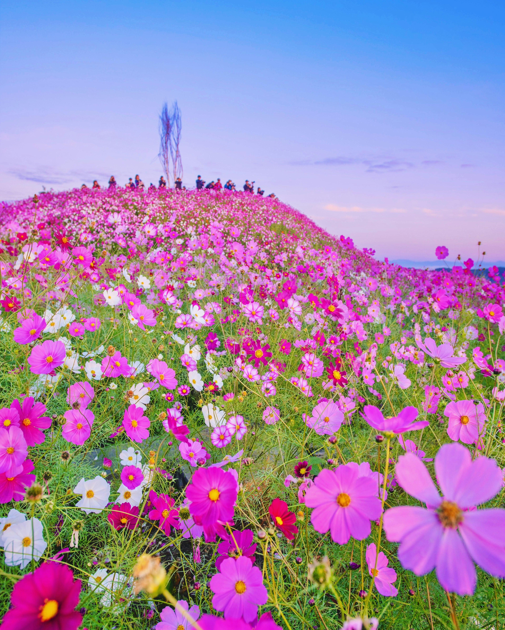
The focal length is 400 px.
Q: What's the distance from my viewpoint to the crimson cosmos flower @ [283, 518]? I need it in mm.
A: approx. 508mm
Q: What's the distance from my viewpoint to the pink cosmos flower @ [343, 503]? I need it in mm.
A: approx. 376mm
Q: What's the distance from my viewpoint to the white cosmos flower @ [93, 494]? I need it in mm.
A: approx. 613mm
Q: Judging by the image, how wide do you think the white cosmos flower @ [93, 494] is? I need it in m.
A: approx. 0.062m
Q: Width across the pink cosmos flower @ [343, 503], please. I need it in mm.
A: approx. 75mm
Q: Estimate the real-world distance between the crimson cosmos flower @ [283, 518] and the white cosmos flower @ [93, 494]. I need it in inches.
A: approx. 12.1in
